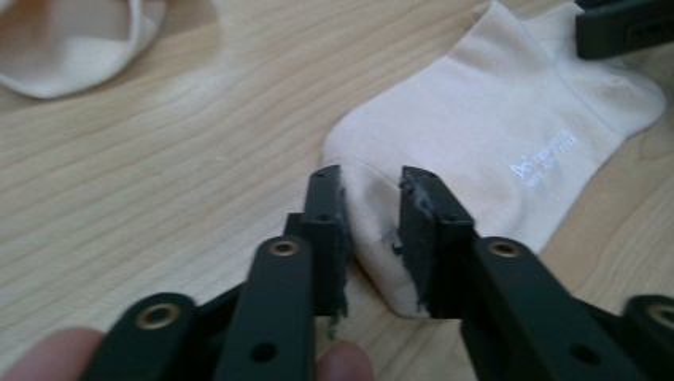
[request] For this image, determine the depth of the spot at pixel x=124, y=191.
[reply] 10.8 cm
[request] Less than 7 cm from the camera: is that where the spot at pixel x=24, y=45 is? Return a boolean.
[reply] false
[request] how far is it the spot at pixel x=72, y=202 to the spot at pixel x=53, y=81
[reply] 4.9 cm
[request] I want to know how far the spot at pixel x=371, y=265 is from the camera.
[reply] 9.2 cm
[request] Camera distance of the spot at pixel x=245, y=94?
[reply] 13.5 cm
